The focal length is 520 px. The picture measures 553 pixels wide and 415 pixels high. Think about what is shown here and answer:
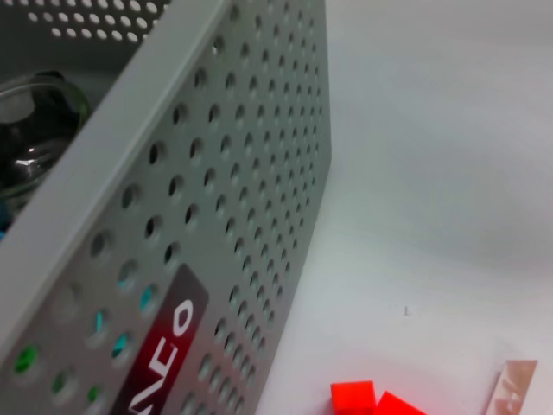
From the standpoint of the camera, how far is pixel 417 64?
30.0 cm

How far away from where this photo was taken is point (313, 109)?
0.20 m

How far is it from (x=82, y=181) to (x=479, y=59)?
0.27 m

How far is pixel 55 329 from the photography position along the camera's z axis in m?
0.08

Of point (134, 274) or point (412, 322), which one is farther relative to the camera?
point (412, 322)

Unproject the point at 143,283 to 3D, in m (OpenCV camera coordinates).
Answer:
(-0.025, 0.014, 0.103)

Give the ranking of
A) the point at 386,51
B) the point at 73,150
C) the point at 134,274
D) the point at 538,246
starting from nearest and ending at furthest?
the point at 73,150 → the point at 134,274 → the point at 538,246 → the point at 386,51

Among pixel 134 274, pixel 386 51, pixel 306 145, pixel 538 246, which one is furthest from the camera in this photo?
pixel 386 51

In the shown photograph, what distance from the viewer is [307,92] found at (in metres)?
0.19

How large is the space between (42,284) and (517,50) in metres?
0.30

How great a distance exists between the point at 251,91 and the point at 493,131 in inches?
6.79

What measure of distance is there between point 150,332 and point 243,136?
54 millimetres

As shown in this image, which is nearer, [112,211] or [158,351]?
[112,211]

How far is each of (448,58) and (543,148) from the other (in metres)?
0.08

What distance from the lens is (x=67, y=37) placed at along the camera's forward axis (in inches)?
11.96

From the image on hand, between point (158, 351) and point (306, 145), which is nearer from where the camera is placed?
point (158, 351)

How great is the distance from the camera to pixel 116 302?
0.314ft

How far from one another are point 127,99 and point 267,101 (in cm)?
6.9

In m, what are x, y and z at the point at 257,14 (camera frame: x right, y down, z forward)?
(-0.003, -0.048, 0.130)

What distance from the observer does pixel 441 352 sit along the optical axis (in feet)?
0.69

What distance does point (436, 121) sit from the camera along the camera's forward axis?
0.27 meters

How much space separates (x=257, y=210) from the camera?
154 millimetres

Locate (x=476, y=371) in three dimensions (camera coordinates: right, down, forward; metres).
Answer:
(0.079, 0.062, 0.204)
